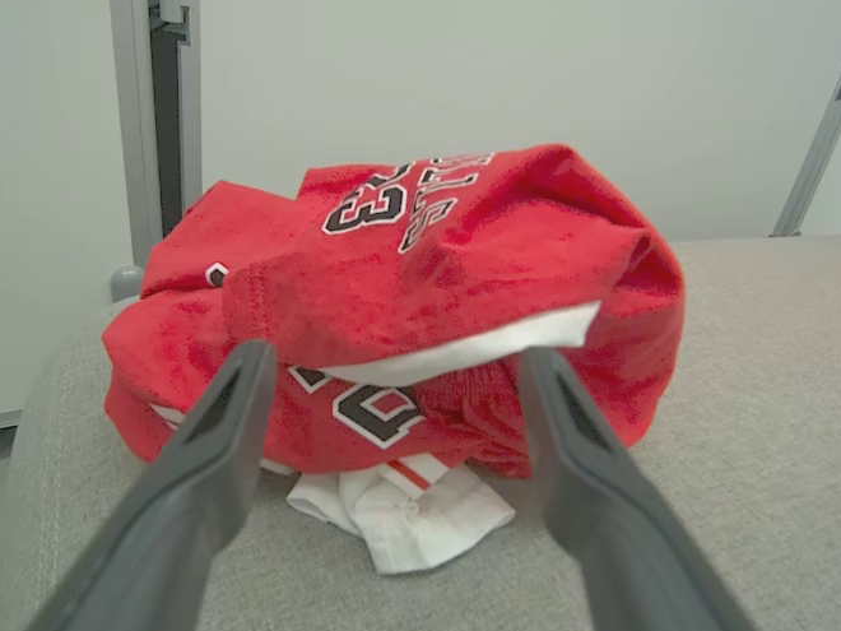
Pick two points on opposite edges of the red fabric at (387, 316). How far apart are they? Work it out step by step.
Real size ≈ 21.3 cm
Opposite edges: (108, 327), (684, 305)
Apparent size = √((684 − 108)² + (327 − 305)²) = 576 px
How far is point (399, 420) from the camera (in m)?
0.216
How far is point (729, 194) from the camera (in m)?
1.013
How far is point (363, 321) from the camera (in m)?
0.186
